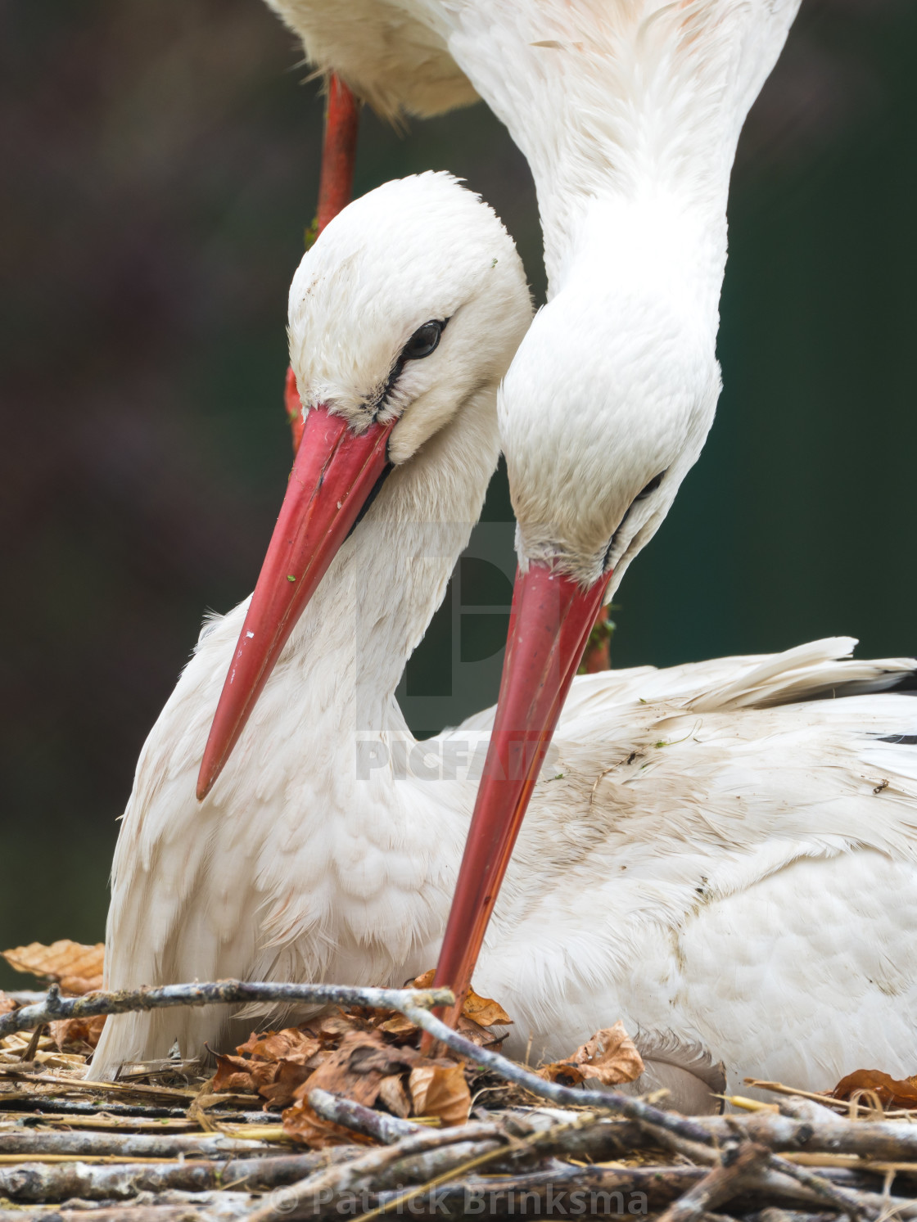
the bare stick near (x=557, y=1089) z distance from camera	72.9cm
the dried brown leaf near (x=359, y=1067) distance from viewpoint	79.3cm
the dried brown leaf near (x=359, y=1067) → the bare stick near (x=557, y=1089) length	9.8cm
